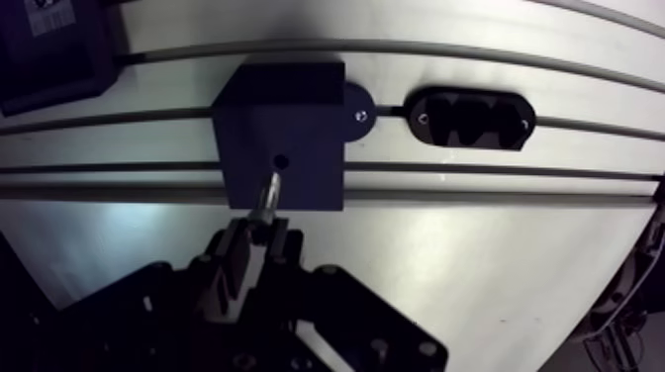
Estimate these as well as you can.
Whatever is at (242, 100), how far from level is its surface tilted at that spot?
84°
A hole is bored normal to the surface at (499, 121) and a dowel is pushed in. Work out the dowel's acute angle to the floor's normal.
69°
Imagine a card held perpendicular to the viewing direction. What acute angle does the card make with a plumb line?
55°
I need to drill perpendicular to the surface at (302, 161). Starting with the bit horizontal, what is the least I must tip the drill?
88°
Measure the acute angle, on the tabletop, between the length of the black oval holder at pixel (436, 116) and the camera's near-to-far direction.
76°
